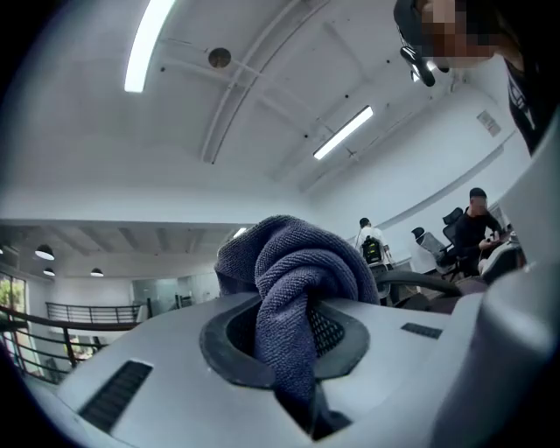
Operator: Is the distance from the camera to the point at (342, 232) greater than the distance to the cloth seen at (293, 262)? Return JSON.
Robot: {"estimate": true}
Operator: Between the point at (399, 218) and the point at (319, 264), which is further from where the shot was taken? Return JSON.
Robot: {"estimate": "point at (399, 218)"}
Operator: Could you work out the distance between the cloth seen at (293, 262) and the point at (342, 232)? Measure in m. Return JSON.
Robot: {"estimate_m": 3.52}
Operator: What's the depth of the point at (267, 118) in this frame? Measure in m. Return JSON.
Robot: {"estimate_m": 1.88}
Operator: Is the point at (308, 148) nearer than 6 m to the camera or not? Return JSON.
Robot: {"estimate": true}
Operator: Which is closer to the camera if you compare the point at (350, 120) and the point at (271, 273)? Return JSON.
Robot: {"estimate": "point at (271, 273)"}
